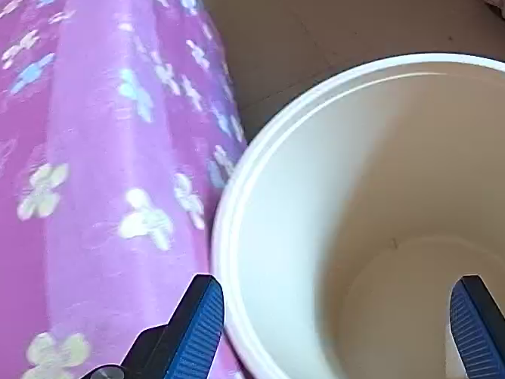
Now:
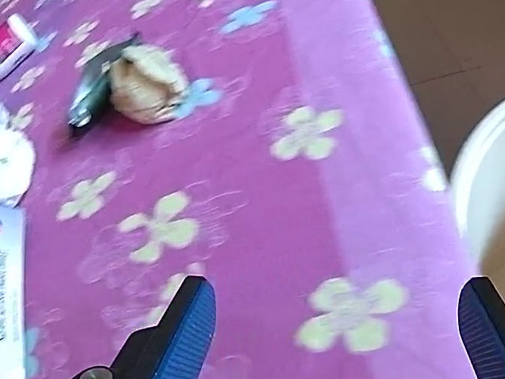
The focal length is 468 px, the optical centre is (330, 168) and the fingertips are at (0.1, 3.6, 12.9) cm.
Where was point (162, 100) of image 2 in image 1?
out of view
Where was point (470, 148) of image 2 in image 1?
[244, 164]
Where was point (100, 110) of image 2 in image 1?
out of view
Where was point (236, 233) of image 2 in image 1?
out of view
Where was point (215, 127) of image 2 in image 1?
out of view
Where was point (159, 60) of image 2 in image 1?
out of view
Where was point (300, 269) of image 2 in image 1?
[23, 325]
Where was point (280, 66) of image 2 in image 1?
[39, 123]
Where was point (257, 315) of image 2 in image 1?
out of view
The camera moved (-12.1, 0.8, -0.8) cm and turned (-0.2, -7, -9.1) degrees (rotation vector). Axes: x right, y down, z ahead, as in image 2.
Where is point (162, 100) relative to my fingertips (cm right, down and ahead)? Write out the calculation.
Match in image 1: out of view, so can't triangulate
Depth ≈ 27.8 cm
Right of the camera ≈ -10.5 cm
Down from the camera ≈ -4.3 cm
From the fingertips = (right, down, depth) - fingertips = (-10.5, -4.3, 27.8) - (0.1, 3.6, 12.9) = (-10.6, -7.9, 14.9) cm
If I closed now, would that point be between the fingertips? no
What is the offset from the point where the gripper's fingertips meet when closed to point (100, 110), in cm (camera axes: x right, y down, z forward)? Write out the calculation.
Match in image 1: out of view, so can't triangulate
Depth ≈ 28.9 cm
Right of the camera ≈ -15.6 cm
Down from the camera ≈ -4.0 cm
From the fingertips = (right, down, depth) - fingertips = (-15.6, -4.0, 28.9) - (0.1, 3.6, 12.9) = (-15.7, -7.6, 16.0) cm
If I closed now, would that point be between the fingertips? no
